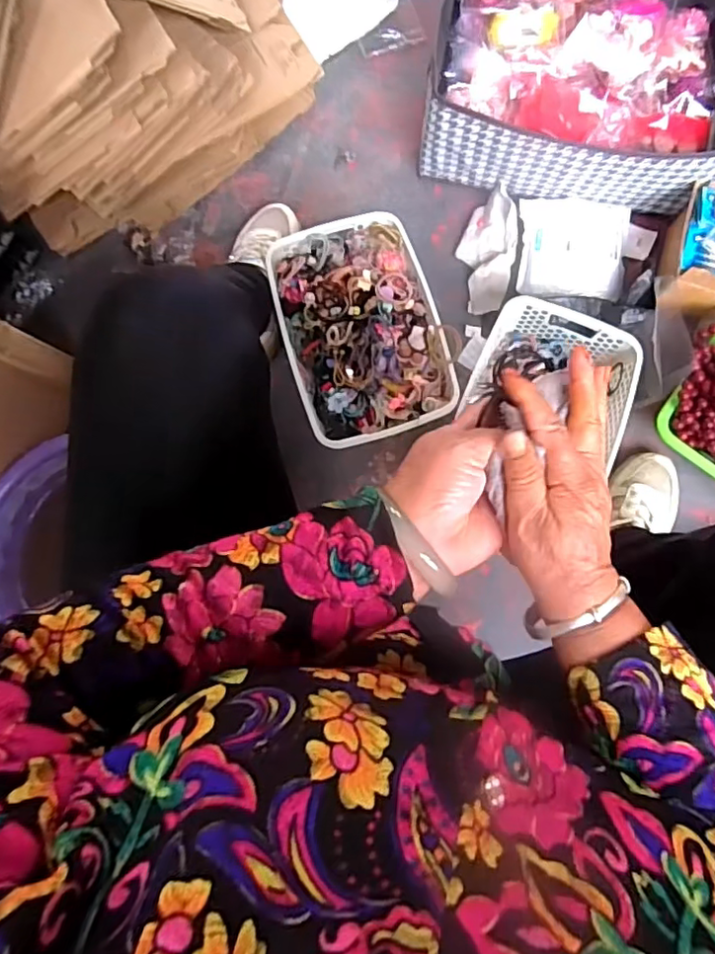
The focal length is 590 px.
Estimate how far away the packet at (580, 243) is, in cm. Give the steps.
Endpoints: (519, 218), (630, 218)
Real size ≈ 16.2 cm
Size in pixels = 630 − 519 = 111 px
Depth = focal length × real size ÷ size in pixels = 590 × 16.2 ÷ 111 = 86.1 cm
